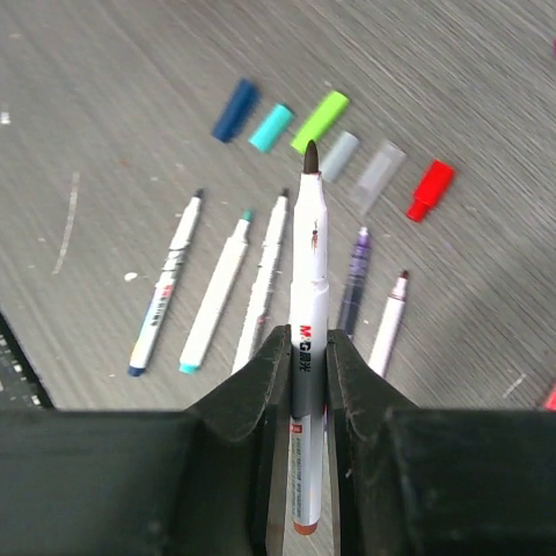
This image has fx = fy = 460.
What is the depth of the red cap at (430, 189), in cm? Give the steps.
Real size ≈ 3.4 cm
Endpoints: (413, 219), (446, 164)
Apparent size = sqrt((446 - 413)^2 + (219 - 164)^2) = 64 px
Depth = focal length * real size / apparent size = 460 * 3.4 / 64 = 24.4 cm
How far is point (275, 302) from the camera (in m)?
0.284
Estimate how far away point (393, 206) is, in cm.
26.3
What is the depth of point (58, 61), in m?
0.357
